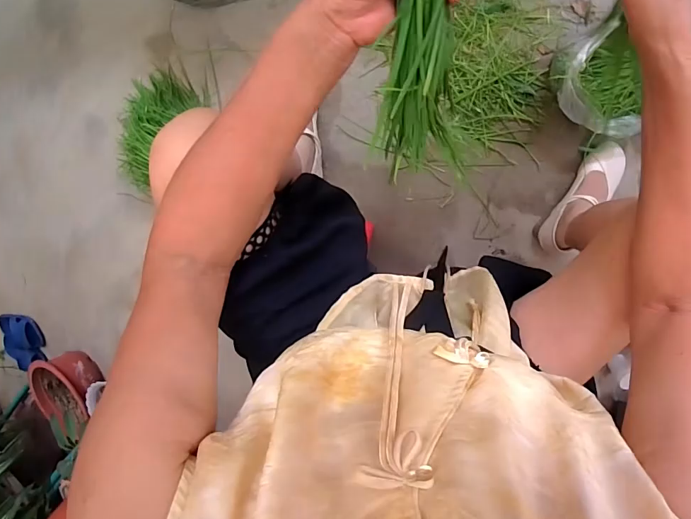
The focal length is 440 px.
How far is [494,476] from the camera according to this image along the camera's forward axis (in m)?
0.205

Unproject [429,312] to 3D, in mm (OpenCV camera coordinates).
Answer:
(92, 59, 475)

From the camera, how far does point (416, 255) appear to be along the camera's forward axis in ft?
2.793

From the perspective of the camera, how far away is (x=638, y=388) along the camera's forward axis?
0.261m

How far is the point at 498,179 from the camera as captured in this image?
77.9 centimetres

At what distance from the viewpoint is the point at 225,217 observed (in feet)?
1.090

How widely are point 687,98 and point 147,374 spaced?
15.61 inches

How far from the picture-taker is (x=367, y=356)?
1.019ft

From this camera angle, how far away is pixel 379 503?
20.1 cm

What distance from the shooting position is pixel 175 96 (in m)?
0.801

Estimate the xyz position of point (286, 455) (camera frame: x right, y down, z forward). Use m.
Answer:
(-0.035, 0.098, 0.205)

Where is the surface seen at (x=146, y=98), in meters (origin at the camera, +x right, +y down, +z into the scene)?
(-0.438, -0.321, 0.807)

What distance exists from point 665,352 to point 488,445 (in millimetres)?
161

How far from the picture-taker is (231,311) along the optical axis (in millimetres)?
420
